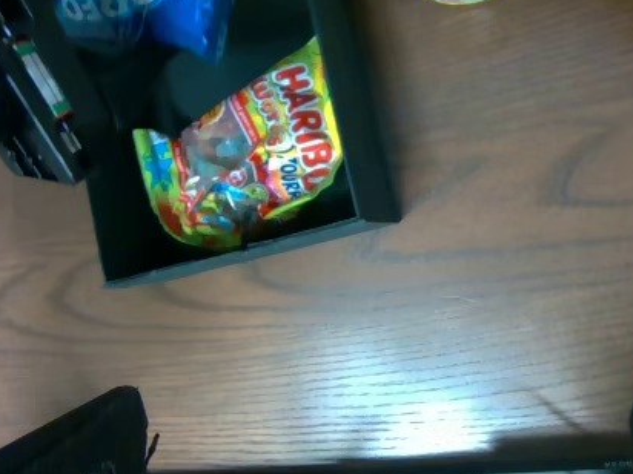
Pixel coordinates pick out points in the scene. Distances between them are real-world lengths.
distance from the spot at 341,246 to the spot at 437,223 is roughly 7 centimetres
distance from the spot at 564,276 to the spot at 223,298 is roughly 26 centimetres
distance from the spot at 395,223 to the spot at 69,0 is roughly 22 centimetres
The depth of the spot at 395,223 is 35 centimetres.
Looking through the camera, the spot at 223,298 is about 42 centimetres away.
